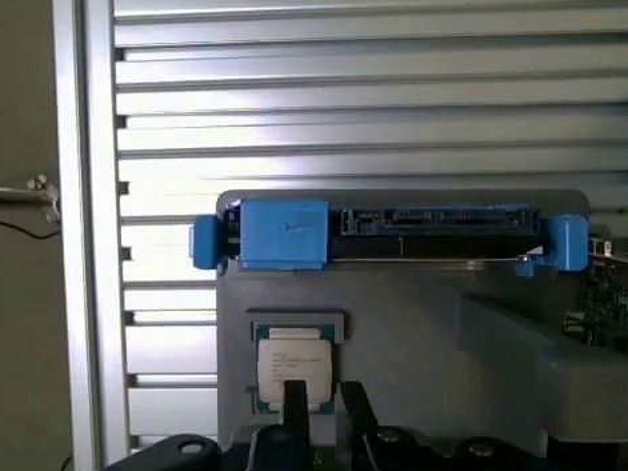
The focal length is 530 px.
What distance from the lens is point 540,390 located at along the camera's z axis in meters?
0.188

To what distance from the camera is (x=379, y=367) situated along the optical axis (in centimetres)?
31.2

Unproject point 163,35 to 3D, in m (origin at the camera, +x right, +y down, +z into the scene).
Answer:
(-0.090, -0.119, 0.309)

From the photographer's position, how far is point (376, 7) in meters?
0.310

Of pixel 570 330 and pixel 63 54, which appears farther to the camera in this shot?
pixel 63 54

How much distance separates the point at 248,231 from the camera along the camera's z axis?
15.5 centimetres

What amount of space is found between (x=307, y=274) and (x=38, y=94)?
1067 millimetres

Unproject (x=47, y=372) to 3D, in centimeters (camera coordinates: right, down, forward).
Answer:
(-60.4, 31.1, 113.9)

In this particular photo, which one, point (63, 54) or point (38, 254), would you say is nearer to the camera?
point (63, 54)

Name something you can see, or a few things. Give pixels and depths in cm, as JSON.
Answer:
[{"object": "cpu", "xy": [295, 360], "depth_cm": 29.7}]

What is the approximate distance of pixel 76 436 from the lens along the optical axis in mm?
314

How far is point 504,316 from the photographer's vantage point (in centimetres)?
24.3

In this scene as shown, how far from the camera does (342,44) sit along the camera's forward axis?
1.021 feet

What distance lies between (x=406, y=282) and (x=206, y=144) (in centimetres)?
14.4

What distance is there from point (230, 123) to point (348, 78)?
0.246 ft

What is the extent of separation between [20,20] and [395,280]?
1176 mm

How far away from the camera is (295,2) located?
0.309 meters

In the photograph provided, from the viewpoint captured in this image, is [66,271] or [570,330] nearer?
[570,330]
